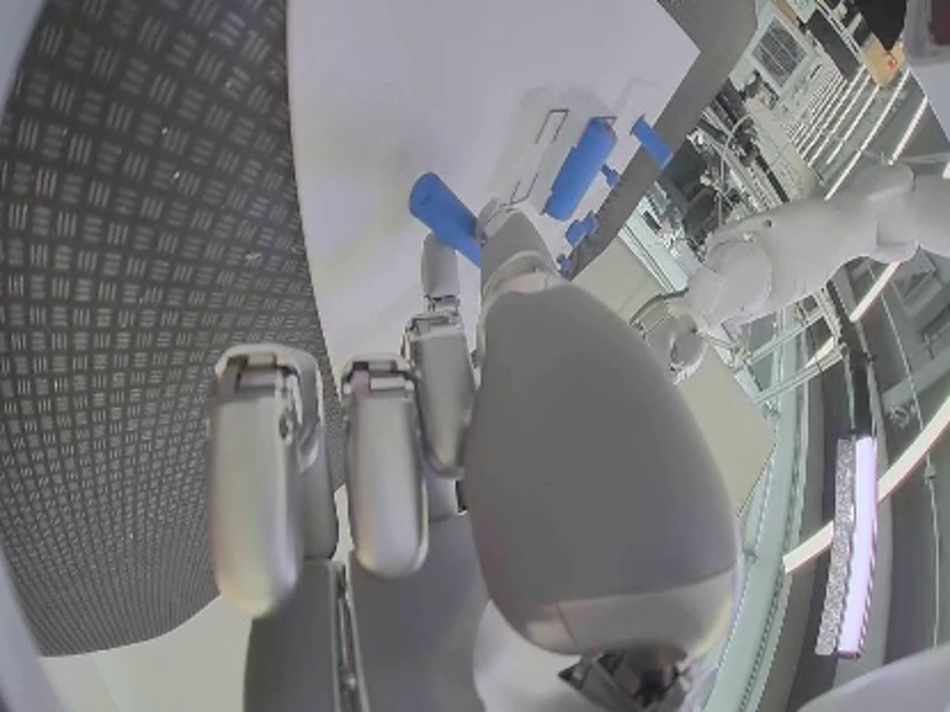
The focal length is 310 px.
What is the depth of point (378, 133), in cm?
9.6
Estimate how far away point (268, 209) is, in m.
0.084
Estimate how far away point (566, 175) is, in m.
0.185
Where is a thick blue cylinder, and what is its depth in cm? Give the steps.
Location: (580, 168)
Endpoints: (550, 216), (609, 123)
Span in the image = sqrt((609 - 550)^2 + (216 - 123)^2) = 110 px
Real span ≈ 6.4 cm
Depth = focal length * real span / span in the image = 310 * 6.4 / 110 = 18.0 cm
